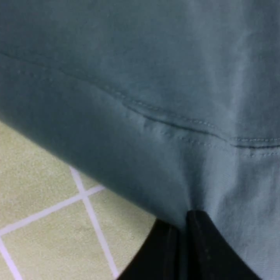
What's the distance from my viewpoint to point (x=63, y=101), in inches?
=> 6.0
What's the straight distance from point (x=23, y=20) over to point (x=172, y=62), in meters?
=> 0.064
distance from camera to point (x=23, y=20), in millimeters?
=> 145
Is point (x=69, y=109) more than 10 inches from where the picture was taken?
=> no
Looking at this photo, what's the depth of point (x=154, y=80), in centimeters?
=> 16.2
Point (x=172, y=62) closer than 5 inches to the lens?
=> no
